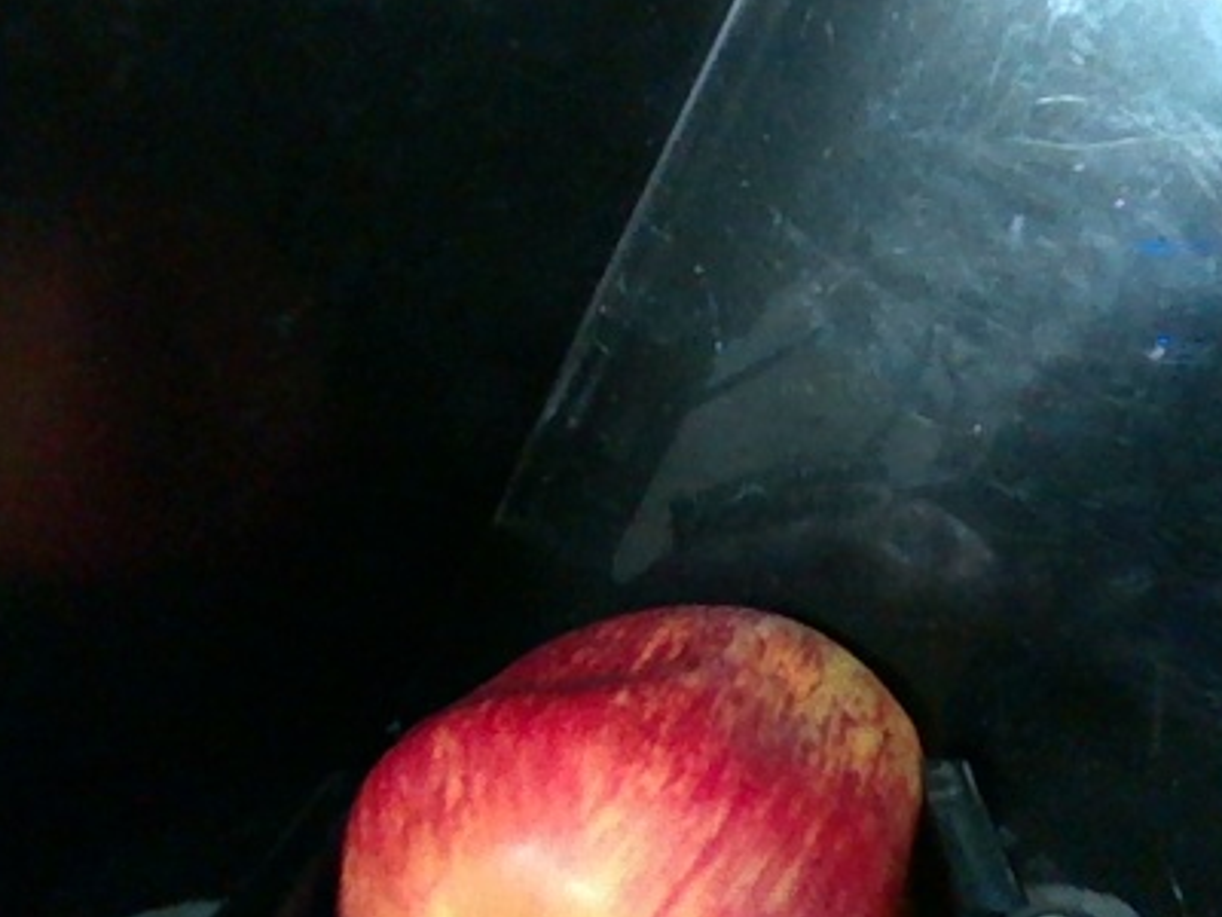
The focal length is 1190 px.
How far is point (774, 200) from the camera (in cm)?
15.8
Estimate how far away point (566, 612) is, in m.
0.18
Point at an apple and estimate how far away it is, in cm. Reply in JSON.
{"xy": [633, 860], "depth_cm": 11.1}
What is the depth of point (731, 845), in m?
0.11
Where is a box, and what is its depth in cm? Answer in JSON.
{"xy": [1208, 389], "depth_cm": 14.3}
